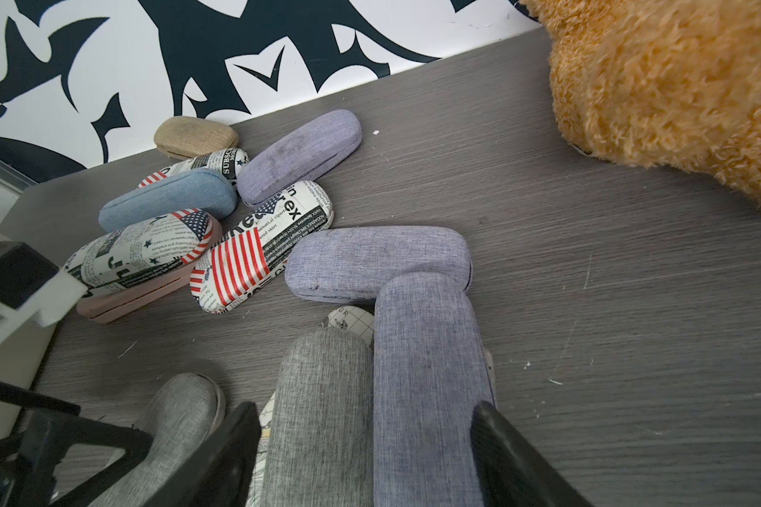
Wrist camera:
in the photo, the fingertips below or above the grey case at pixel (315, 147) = Below
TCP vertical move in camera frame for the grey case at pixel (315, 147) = Up
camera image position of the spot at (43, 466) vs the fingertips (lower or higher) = Lower
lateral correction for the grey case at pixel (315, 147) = Left
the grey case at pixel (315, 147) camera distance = 32 cm
